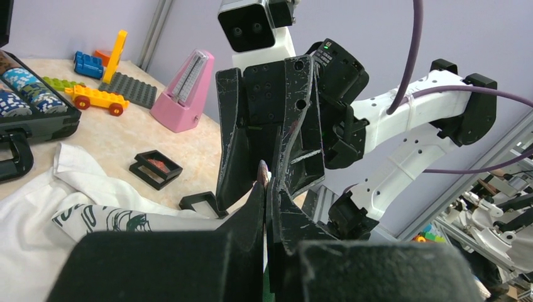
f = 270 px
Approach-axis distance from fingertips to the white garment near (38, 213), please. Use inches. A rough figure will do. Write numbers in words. three inches
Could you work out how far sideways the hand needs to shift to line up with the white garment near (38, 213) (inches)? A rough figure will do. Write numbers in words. left: twelve inches
